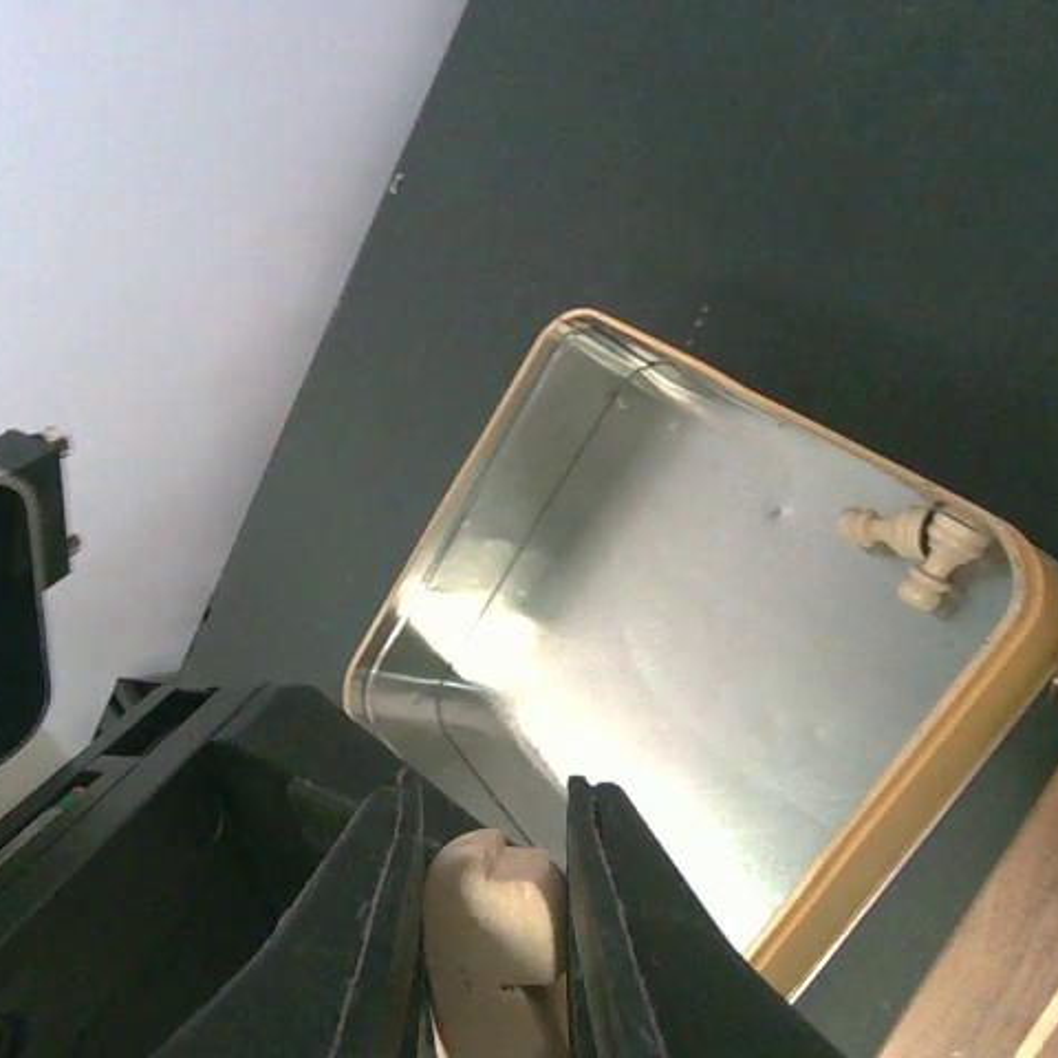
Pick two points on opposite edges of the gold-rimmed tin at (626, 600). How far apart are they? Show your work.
Actual span ≈ 19.1 cm
Edges: (445, 494), (958, 795)
Span in pixels = √((958 − 445)² + (795 − 494)²) = 595 px
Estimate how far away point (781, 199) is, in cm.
32.2
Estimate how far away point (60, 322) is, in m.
0.51
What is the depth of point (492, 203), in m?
0.45
